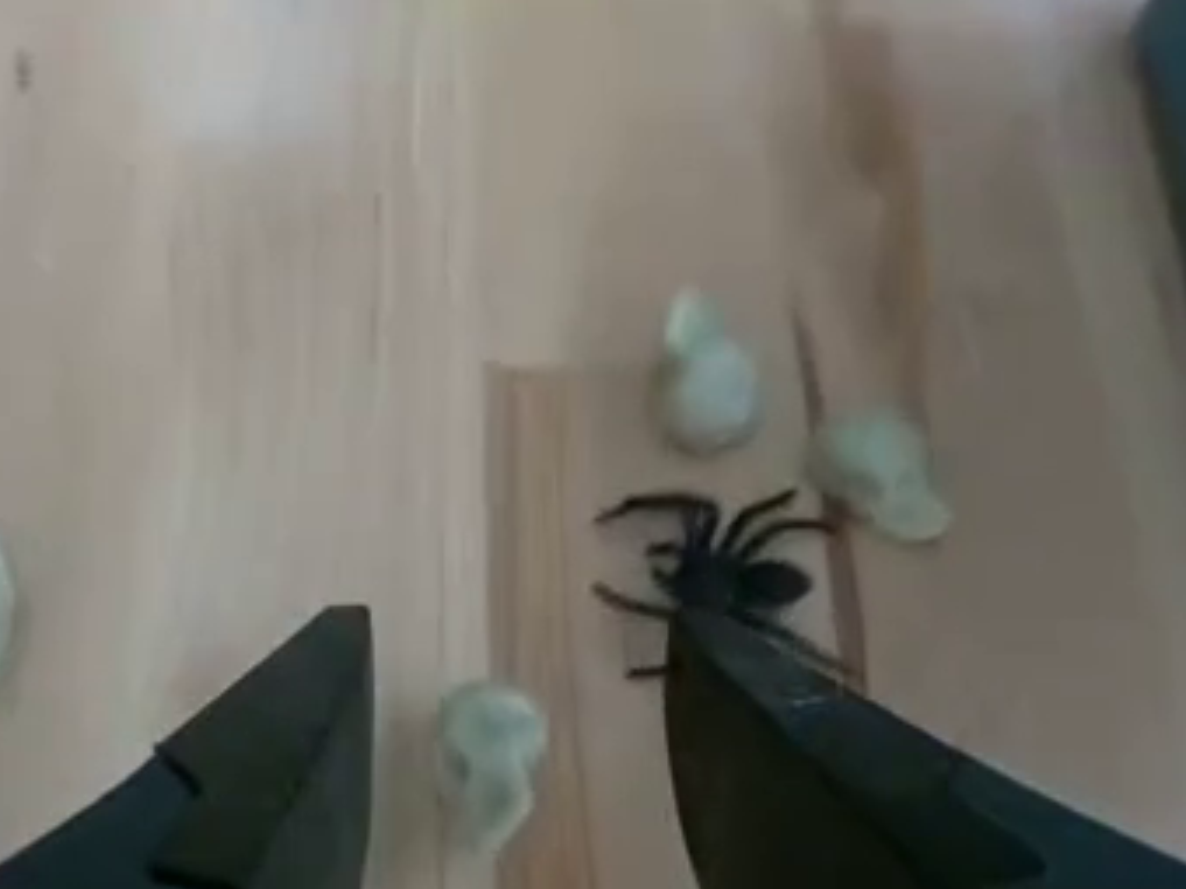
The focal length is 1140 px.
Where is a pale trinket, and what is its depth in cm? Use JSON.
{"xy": [488, 764], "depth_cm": 13.1}
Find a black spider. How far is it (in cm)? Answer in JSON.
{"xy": [725, 568], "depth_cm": 14.1}
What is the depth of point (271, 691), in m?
0.09
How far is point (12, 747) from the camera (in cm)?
13.1
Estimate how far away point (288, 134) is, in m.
0.17
